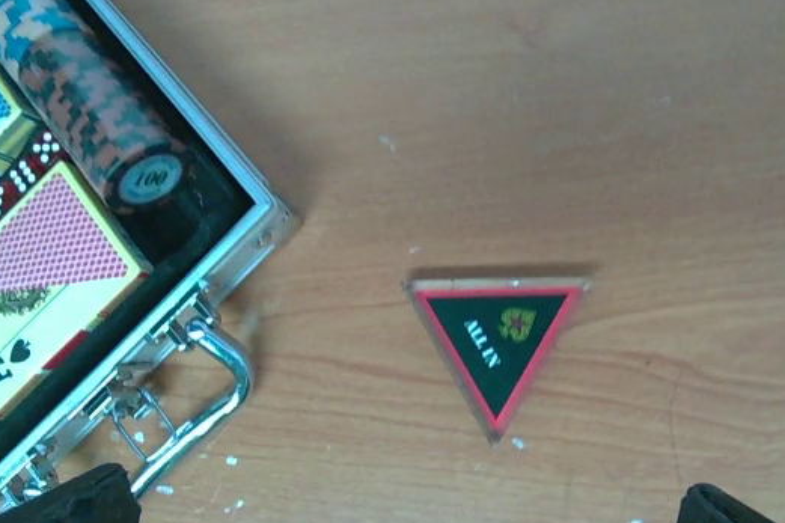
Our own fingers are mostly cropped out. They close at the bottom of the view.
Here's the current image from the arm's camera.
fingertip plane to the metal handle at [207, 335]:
12.0 centimetres.
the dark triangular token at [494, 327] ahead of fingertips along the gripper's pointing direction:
11.8 centimetres.
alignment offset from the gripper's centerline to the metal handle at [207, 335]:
Left 7.7 centimetres and down 4.2 centimetres.
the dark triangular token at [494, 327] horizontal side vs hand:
Right.
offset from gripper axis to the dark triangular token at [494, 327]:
Right 3.1 centimetres and down 3.7 centimetres.
